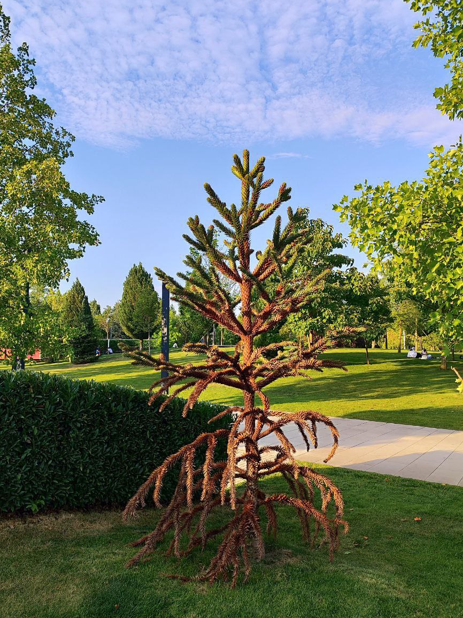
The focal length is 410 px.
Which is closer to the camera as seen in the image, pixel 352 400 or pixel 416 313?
pixel 352 400

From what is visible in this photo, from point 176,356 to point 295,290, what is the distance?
116 feet

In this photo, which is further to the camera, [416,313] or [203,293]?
[416,313]

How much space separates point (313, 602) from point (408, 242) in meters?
4.52

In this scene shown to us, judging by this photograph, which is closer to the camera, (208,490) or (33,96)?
(208,490)

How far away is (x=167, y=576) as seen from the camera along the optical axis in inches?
143

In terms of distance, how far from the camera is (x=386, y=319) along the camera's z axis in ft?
90.5

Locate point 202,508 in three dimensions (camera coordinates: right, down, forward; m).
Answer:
(-0.27, 1.86, 3.81)

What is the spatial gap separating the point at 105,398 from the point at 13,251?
354 inches

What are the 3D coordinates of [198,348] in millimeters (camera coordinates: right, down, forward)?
(-315, 378, 3917)

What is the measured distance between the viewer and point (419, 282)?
7.93 meters

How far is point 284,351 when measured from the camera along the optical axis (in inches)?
163

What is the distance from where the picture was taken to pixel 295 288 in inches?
159

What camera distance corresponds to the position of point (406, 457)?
8.94 m

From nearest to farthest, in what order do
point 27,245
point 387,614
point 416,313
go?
1. point 387,614
2. point 27,245
3. point 416,313

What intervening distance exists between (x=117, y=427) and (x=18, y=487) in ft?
3.94

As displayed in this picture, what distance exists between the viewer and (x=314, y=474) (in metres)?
3.62

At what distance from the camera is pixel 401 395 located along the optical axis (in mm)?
18220

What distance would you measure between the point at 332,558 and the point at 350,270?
22109 mm

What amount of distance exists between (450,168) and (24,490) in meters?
7.06

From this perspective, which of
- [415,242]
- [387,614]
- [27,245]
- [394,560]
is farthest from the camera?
[27,245]

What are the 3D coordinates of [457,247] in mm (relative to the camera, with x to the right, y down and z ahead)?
(2700, -735, 4993)

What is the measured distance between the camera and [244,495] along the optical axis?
152 inches
